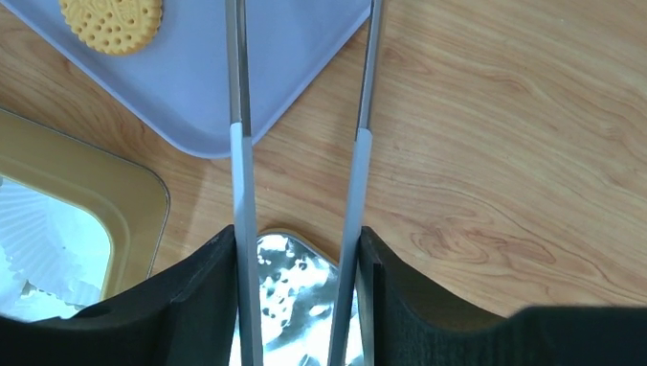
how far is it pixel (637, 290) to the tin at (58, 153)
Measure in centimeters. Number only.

32.4

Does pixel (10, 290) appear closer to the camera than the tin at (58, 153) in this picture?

no

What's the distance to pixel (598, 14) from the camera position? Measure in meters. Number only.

0.193

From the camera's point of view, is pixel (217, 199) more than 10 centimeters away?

yes

